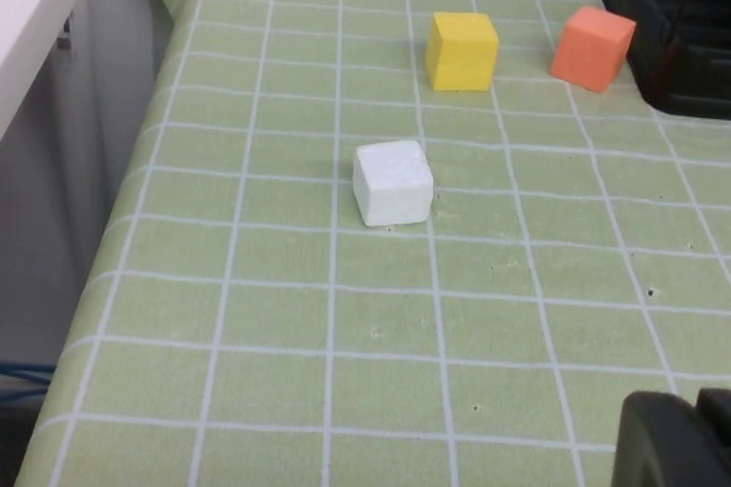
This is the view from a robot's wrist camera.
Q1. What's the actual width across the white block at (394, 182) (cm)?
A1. 4.3 cm

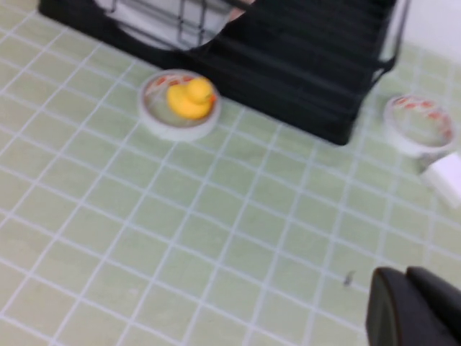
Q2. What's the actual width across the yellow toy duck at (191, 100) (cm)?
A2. 5.2 cm

